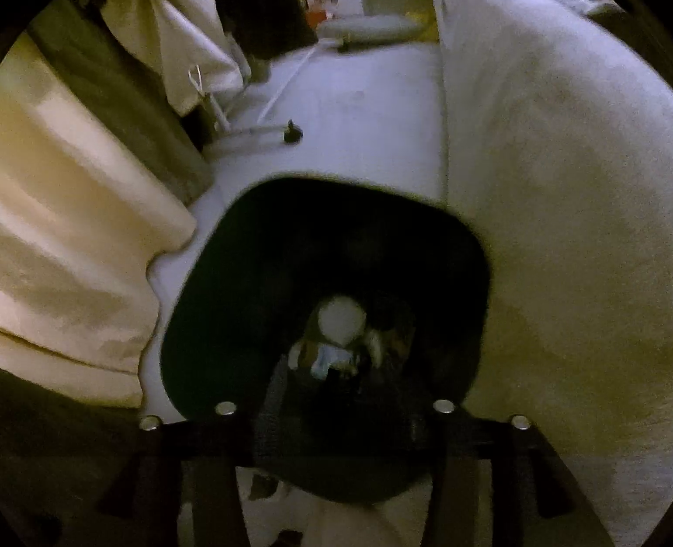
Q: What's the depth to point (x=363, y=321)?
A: 40.2 cm
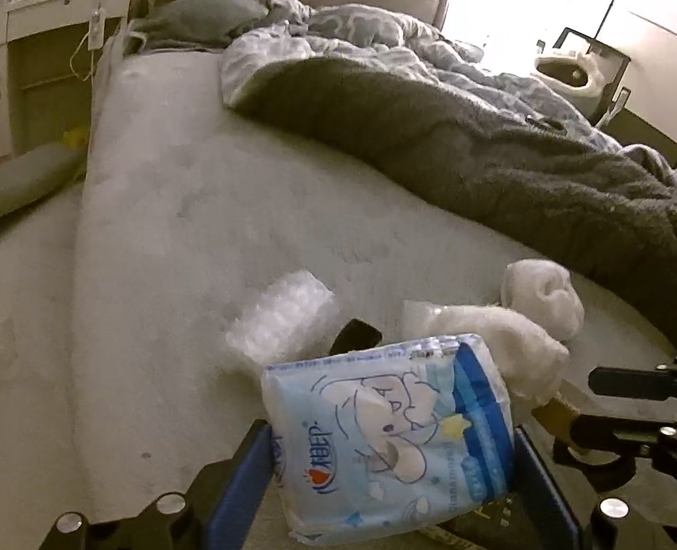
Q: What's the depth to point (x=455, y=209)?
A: 35.3 cm
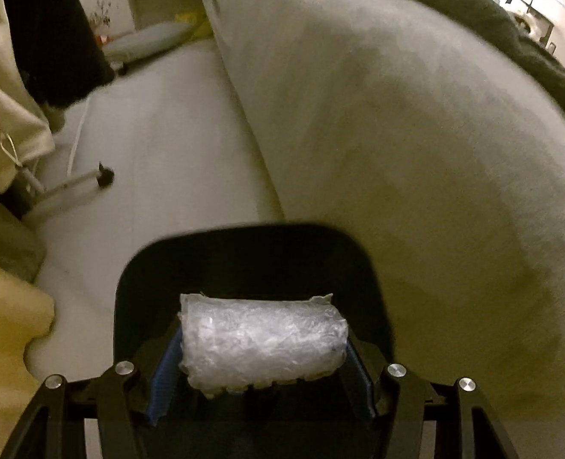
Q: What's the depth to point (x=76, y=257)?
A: 46.8 cm
